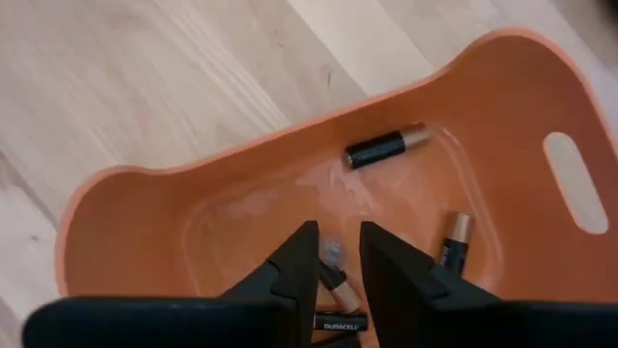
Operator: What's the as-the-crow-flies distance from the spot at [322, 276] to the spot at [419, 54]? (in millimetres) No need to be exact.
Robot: approximately 147 millimetres
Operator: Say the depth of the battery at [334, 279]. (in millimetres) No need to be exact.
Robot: approximately 173 millimetres
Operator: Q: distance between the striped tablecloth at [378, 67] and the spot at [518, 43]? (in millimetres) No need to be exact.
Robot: no striped tablecloth in this image
